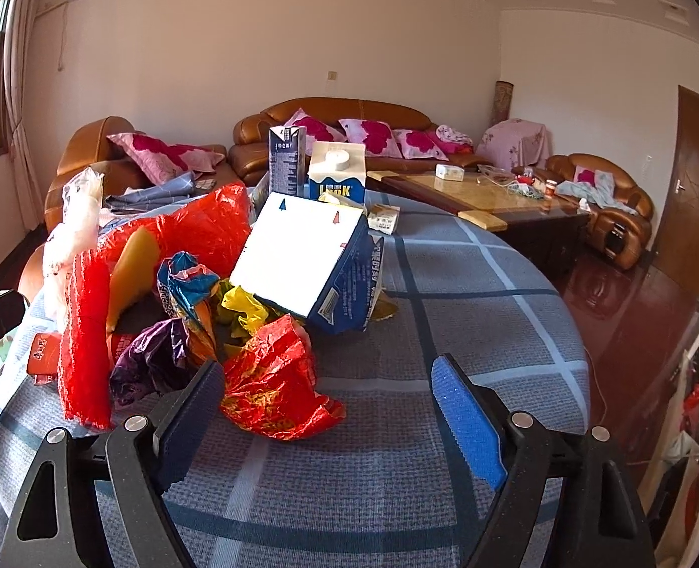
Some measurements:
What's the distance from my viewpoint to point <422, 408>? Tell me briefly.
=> From where the picture was taken, point <422, 408> is about 7in away.
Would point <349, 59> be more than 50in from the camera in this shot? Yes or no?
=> Yes.
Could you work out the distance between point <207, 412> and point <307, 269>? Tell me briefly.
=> distance from point <207, 412> to point <307, 269> is roughly 4in
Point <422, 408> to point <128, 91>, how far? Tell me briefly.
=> In the real scene, point <422, 408> and point <128, 91> are separated by 112in, point to point.
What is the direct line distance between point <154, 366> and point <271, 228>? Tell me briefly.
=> From point <154, 366> to point <271, 228> it is 4in.
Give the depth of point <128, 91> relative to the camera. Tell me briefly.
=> In camera coordinates, point <128, 91> has a depth of 65in.
